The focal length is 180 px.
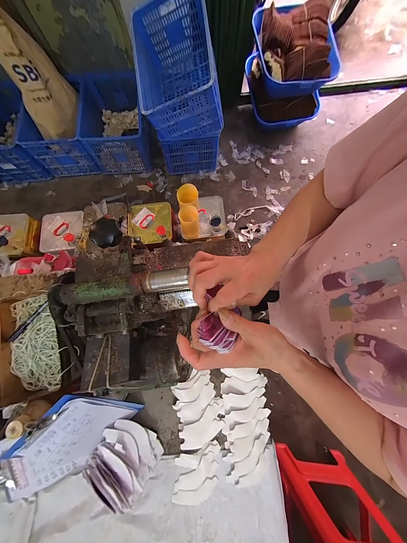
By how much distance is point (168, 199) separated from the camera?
139.6 cm

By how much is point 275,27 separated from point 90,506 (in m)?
2.396

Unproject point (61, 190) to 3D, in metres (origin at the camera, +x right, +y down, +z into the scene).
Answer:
(-1.141, -0.653, 1.446)

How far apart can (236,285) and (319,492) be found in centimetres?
168.2

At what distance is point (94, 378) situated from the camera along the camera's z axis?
30.1 centimetres

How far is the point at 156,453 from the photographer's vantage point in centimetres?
45.6

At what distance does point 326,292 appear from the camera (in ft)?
0.765

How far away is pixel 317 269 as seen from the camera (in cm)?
24.2

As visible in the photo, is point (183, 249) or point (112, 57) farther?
point (112, 57)

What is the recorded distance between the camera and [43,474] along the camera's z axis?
45.0cm

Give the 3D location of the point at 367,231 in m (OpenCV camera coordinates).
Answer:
(0.164, -0.040, 0.180)

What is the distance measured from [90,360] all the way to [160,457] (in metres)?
0.357

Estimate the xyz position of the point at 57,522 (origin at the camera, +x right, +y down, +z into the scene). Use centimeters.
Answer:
(-35.2, 60.4, 43.3)

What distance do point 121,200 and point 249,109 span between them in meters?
1.407

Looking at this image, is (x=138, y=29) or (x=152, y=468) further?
(x=138, y=29)

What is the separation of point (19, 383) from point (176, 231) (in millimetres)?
1013

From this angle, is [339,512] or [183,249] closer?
[183,249]

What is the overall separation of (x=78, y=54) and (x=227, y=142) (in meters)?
1.148

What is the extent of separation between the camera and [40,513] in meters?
0.433

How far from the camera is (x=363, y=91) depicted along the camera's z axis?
70.42 inches

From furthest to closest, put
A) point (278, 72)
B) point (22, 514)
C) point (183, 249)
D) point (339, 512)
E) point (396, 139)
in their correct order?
point (278, 72) → point (339, 512) → point (22, 514) → point (183, 249) → point (396, 139)

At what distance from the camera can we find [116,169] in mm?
1409

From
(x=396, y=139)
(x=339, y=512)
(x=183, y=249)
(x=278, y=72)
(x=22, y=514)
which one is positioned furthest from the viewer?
(x=278, y=72)
